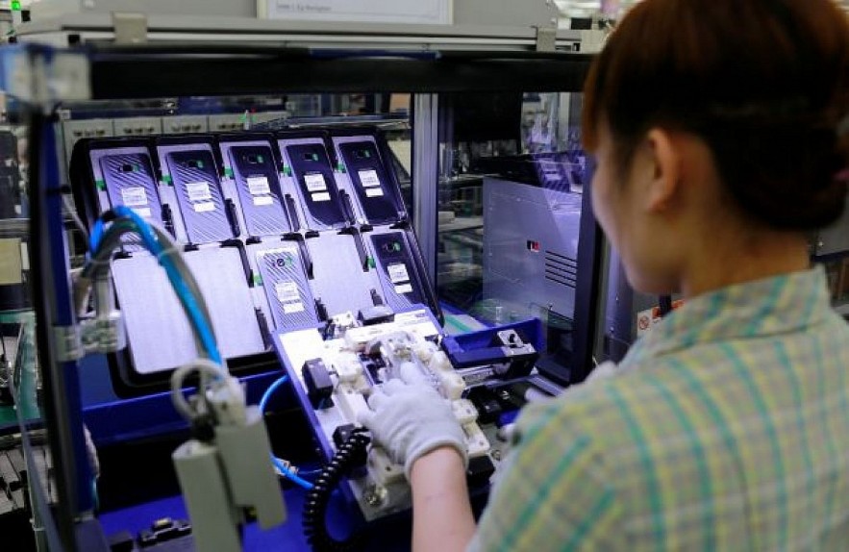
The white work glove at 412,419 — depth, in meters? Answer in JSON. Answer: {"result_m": 1.647}
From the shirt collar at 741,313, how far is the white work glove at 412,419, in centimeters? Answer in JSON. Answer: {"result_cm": 58.5}
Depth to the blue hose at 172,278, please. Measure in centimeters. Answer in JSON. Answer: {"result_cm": 136.7}
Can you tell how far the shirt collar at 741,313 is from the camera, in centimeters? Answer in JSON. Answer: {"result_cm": 121.6}
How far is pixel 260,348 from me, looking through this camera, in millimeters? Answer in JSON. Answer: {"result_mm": 2079}
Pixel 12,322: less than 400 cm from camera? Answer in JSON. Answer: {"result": true}
